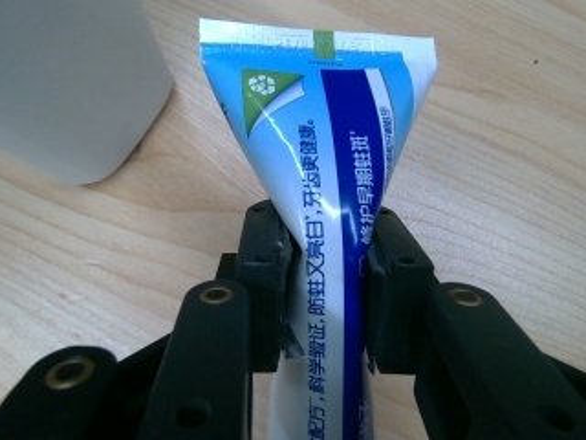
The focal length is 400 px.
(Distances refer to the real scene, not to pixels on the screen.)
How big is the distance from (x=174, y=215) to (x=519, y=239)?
0.139 meters

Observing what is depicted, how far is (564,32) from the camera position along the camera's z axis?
180mm

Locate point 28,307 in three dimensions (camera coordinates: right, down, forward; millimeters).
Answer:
(-105, 34, 154)

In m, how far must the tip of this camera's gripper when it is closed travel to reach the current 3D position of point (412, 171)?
0.074

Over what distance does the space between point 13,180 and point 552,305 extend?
225mm

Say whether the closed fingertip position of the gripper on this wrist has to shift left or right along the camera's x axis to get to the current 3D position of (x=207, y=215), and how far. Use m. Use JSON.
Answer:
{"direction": "left", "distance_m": 0.041}

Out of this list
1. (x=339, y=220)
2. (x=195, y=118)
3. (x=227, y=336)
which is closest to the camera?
(x=227, y=336)

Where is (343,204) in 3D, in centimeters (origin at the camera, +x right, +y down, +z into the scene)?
(1.0, -0.3, 8.4)

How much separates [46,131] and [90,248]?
2.19 inches

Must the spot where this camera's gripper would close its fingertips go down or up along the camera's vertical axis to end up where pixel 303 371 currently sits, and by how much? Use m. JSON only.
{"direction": "down", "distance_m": 0.027}

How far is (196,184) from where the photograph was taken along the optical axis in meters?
0.165

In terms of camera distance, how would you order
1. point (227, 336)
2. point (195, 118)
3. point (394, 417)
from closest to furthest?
1. point (227, 336)
2. point (394, 417)
3. point (195, 118)

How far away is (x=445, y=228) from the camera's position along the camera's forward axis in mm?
161

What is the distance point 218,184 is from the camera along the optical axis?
6.50 inches

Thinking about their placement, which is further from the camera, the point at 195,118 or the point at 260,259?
the point at 195,118

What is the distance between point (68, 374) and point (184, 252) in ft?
0.336

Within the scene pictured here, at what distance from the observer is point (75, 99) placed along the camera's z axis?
0.121 m

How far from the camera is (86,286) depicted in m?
0.156

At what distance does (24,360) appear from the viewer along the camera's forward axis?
150 millimetres

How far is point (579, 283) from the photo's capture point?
0.511 ft

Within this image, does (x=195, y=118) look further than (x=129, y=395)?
Yes

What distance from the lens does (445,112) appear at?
17.2 centimetres

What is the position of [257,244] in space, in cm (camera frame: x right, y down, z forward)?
(-0.8, 0.5, 8.3)

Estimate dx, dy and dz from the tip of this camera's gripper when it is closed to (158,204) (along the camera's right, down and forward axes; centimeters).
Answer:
(-6.2, -1.3, 5.1)

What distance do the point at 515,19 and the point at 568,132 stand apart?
5.8cm

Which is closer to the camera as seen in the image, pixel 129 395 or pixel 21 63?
pixel 129 395

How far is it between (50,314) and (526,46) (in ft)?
0.761
